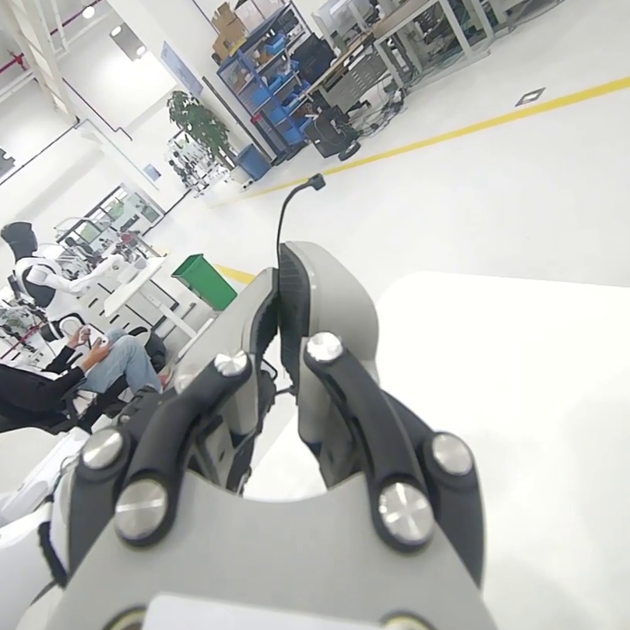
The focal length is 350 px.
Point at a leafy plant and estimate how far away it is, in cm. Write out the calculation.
Location: (186, 112)
Edge pixels: (169, 97), (232, 151)
Apparent size = sqrt((232 - 169)^2 + (151 - 97)^2) = 83 px
Physical size ≈ 128.1 cm
Distance from the camera = focal length * physical size / apparent size = 350 * 128.1 / 83 = 540.2 cm
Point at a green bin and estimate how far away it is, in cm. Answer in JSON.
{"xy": [196, 272], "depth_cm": 257.7}
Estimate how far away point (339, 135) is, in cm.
355.7
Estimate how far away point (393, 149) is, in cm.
278.9
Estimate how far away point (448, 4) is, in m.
2.991
